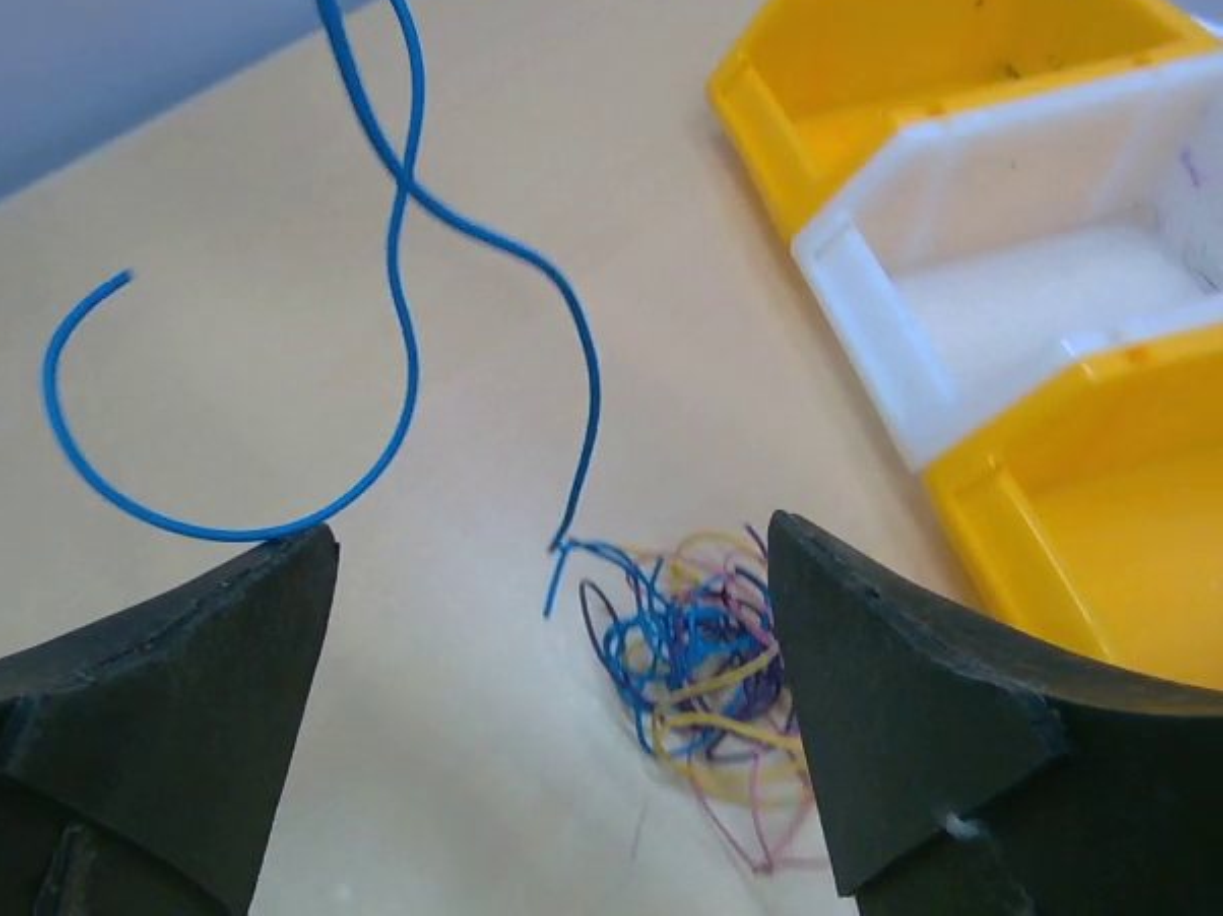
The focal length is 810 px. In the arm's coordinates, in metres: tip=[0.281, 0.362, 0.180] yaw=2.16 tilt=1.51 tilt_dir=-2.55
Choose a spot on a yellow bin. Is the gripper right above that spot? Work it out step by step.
Yellow bin: pixel (864, 47)
Where the gripper would land: (606, 758)
Gap right in the picture: about 0.147 m
Gap up in the picture: about 0.330 m
Picture right, in the arm's axes = (cos(yaw), sin(yaw)) = (cos(2.16), sin(2.16)) = (-0.556, 0.831)
Picture up, in the arm's axes = (-sin(yaw), cos(yaw)) = (-0.831, -0.556)
Move = gap right * picture right + gap up * picture up = 0.147 * (-0.556, 0.831) + 0.330 * (-0.831, -0.556) = (-0.356, -0.061) m
New position = tip + move = (0.281, 0.362) + (-0.356, -0.061) = (-0.075, 0.301) m
Distance to move = sqrt((-0.356)^2 + (-0.061)^2) = 0.361 m
Lined up (within 0.02 m)? 0.361 >= 0.02, so no
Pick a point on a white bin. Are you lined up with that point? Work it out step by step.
White bin: pixel (1022, 236)
Where the gripper would land: (606, 758)
Gap right in the picture: about 0.201 m
Gap up in the picture: about 0.217 m
Picture right, in the arm's axes = (cos(yaw), sin(yaw)) = (cos(2.16), sin(2.16)) = (-0.556, 0.831)
Picture up, in the arm's axes = (-sin(yaw), cos(yaw)) = (-0.831, -0.556)
Move = gap right * picture right + gap up * picture up = 0.201 * (-0.556, 0.831) + 0.217 * (-0.831, -0.556) = (-0.292, 0.046) m
New position = tip + move = (0.281, 0.362) + (-0.292, 0.046) = (-0.011, 0.408) m
Distance to move = sqrt((-0.292)^2 + 0.046^2) = 0.296 m
Lined up (within 0.02 m)? 0.296 >= 0.02, so no
